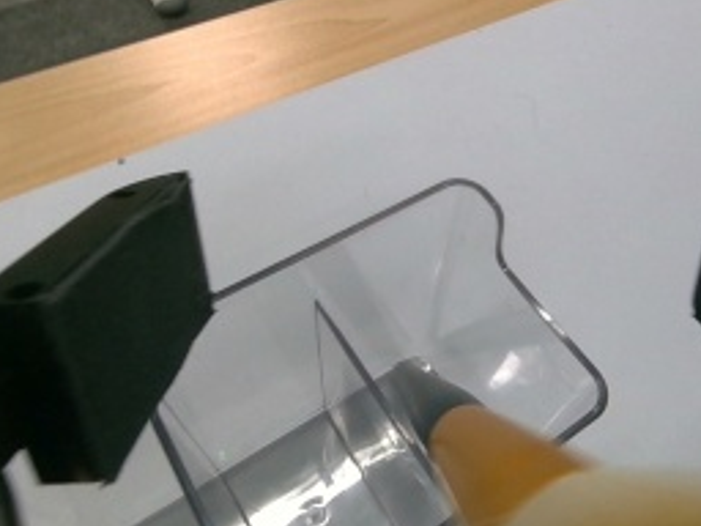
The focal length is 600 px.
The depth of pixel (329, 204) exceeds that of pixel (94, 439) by 18.9 centimeters.
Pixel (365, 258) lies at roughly 14.2 centimeters from the camera.
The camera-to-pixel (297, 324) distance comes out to 14.9 centimeters.
